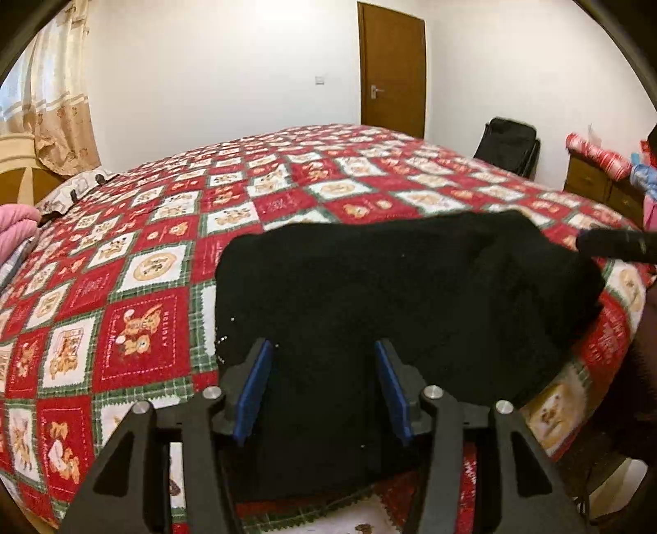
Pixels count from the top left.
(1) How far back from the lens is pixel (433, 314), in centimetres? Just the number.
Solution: 13.4
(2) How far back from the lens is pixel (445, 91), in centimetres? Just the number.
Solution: 191.0
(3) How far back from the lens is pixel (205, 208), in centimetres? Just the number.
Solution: 35.7
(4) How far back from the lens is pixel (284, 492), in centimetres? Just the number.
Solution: 7.7
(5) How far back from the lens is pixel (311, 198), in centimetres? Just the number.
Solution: 34.3
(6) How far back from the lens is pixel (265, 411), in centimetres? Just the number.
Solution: 10.3
